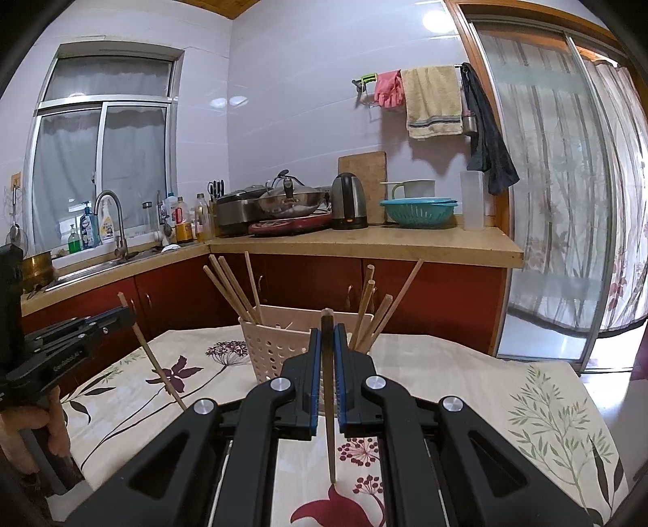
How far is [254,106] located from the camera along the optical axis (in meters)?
1.400

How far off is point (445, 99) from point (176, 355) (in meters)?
1.295

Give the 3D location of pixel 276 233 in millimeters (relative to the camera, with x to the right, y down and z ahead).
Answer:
(-196, -156, 953)

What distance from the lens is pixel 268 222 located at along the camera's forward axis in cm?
101.9

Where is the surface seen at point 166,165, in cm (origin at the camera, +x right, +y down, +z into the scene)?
(-112.9, -76.3, 136.0)

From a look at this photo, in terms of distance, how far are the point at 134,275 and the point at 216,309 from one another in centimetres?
44.0

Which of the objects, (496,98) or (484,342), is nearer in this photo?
(484,342)

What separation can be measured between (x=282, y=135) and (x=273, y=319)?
1.348m

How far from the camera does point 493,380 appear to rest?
33.0cm

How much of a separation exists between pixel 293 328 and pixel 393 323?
370 mm

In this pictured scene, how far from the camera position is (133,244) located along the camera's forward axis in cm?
111.8

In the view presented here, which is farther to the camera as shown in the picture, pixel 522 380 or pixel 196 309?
pixel 196 309

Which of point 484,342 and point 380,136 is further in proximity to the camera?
point 380,136

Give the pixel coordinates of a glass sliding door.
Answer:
[547, 203]

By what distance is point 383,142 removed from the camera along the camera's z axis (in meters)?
1.056

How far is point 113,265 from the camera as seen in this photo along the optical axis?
785mm

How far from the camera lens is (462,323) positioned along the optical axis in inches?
21.61

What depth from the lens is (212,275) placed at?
0.299 metres
